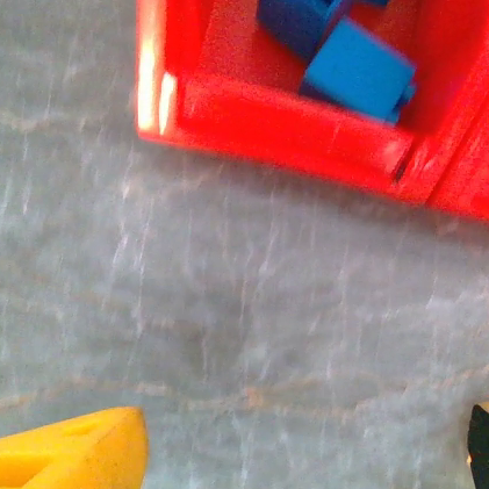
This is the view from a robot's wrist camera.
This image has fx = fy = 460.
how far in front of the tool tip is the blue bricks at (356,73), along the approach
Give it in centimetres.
13.3 centimetres
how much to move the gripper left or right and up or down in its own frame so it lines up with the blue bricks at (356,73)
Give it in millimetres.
21 millimetres right, 59 millimetres up
